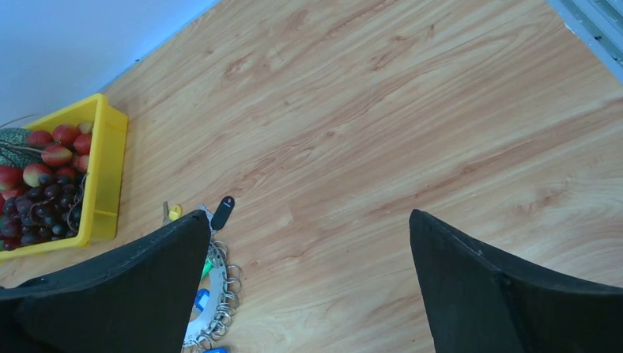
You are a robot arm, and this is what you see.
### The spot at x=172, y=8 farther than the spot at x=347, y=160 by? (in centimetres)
19.0 centimetres

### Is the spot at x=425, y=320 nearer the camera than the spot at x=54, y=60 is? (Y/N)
Y

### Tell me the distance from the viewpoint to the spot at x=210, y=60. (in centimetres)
54.7 centimetres

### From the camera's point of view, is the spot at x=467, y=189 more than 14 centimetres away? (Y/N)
Y

